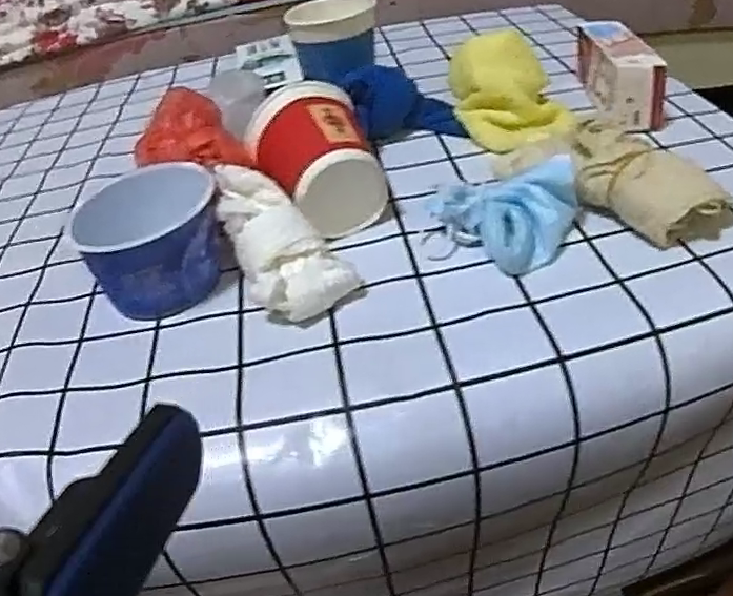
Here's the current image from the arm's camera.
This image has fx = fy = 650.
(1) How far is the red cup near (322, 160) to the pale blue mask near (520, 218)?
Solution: 10.5 cm.
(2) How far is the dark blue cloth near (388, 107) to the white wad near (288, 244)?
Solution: 16.2 cm.
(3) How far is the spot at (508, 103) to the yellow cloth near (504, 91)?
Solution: 0.8 cm.
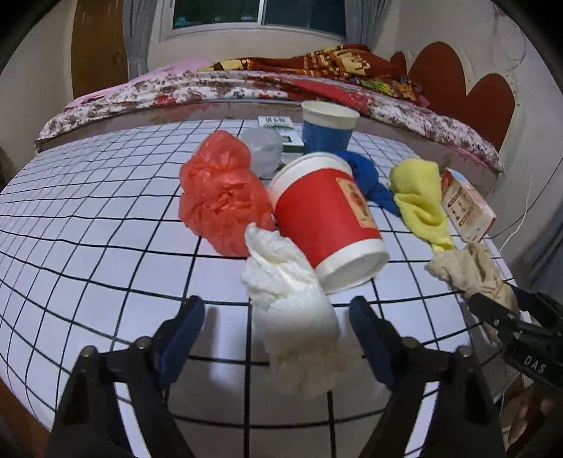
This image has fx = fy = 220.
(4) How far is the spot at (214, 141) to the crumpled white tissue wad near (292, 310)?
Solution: 13.6 cm.
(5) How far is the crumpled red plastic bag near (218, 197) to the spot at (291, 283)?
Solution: 7.8 cm.
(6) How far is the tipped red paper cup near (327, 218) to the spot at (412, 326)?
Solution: 10.2 cm.
